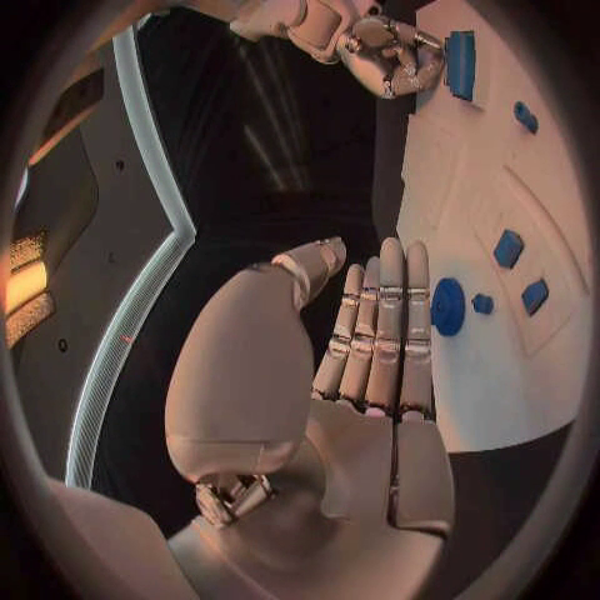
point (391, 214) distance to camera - 39.7 cm.
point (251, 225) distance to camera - 124.8 cm.
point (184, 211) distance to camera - 126.0 cm.
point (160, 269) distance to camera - 111.5 cm.
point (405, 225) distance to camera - 31.5 cm.
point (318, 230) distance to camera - 105.9 cm.
